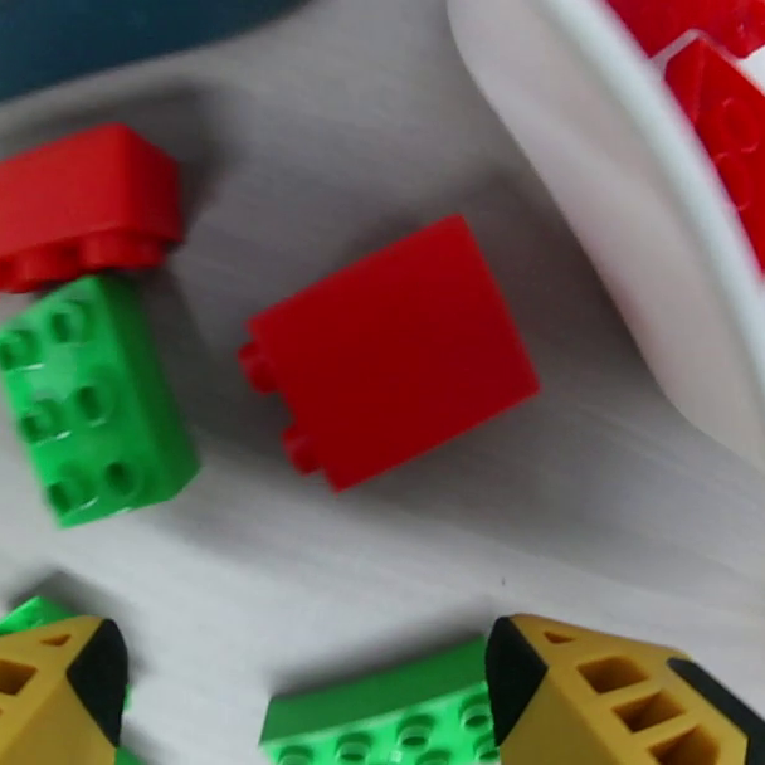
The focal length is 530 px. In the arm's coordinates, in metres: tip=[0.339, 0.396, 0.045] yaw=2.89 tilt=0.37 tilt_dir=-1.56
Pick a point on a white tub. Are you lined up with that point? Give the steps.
White tub: at (620, 240)
Where the gripper would land: (338, 577)
Gap right in the picture ≈ 0.048 m
Gap up in the picture ≈ 0.073 m
Picture right, in the arm's axes = (cos(yaw), sin(yaw)) = (cos(2.89), sin(2.89)) = (-0.969, 0.249)
Picture up, in the arm's axes = (-sin(yaw), cos(yaw)) = (-0.249, -0.969)
Move = gap right × picture right + gap up × picture up = 0.048 × (-0.969, 0.249) + 0.073 × (-0.249, -0.969) = (-0.065, -0.059) m
New position = tip + move = (0.339, 0.396) + (-0.065, -0.059) = (0.274, 0.337) m
Length of the move = √((-0.065)² + (-0.059)²) = 0.088 m
Lined up (within 0.02 m)? 0.088 ≥ 0.02, so no
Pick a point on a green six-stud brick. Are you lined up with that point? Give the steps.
Green six-stud brick: at (92, 403)
Where the gripper would land: (338, 577)
Gap right in the picture ≈ -0.048 m
Gap up in the picture ≈ 0.045 m
Picture right, in the arm's axes = (cos(yaw), sin(yaw)) = (cos(2.89), sin(2.89)) = (-0.969, 0.249)
Picture up, in the arm's axes = (-sin(yaw), cos(yaw)) = (-0.249, -0.969)
Move = gap right × picture right + gap up × picture up = -0.048 × (-0.969, 0.249) + 0.045 × (-0.249, -0.969) = (0.035, -0.056) m
New position = tip + move = (0.339, 0.396) + (0.035, -0.056) = (0.374, 0.340) m
Length of the move = √(0.035² + (-0.056)²) = 0.066 m
Lined up (within 0.02 m)? 0.066 ≥ 0.02, so no
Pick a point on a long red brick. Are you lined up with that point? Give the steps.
Long red brick: at (37, 214)
Where the gripper would land: (338, 577)
Gap right in the picture ≈ -0.052 m
Gap up in the picture ≈ 0.081 m
Picture right, in the arm's axes = (cos(yaw), sin(yaw)) = (cos(2.89), sin(2.89)) = (-0.969, 0.249)
Picture up, in the arm's axes = (-sin(yaw), cos(yaw)) = (-0.249, -0.969)
Move = gap right × picture right + gap up × picture up = -0.052 × (-0.969, 0.249) + 0.081 × (-0.249, -0.969) = (0.030, -0.091) m
New position = tip + move = (0.339, 0.396) + (0.030, -0.091) = (0.369, 0.305) m
Length of the move = √(0.030² + (-0.091)²) = 0.096 m
Lined up (within 0.02 m)? 0.096 ≥ 0.02, so no
